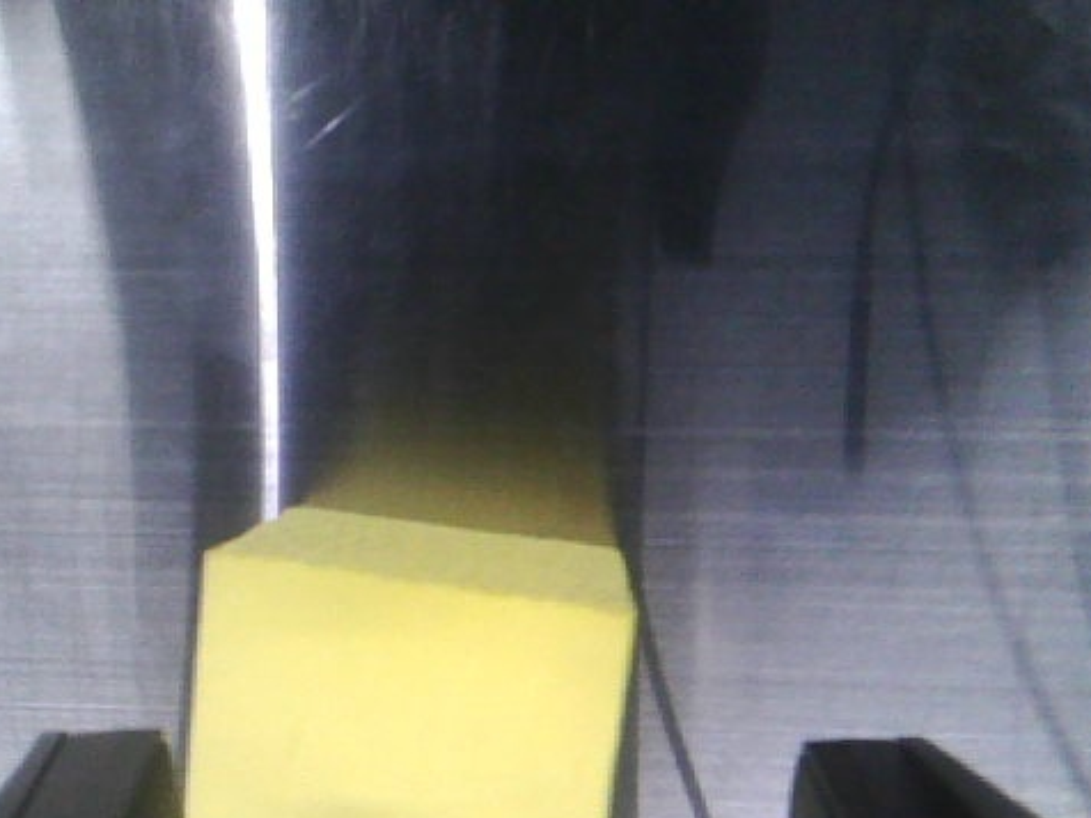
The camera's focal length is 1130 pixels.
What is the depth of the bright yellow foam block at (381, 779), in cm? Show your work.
True size ≈ 5.4 cm
Edges: (188, 756), (609, 807)
Size in the image = √((609 - 188)² + (807 - 756)²) = 424 px
Distance = focal length × true size / size in the image = 1130 × 5.4 / 424 = 14.4 cm
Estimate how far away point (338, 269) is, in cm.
19.6
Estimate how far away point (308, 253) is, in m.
0.196
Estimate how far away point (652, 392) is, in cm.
19.4
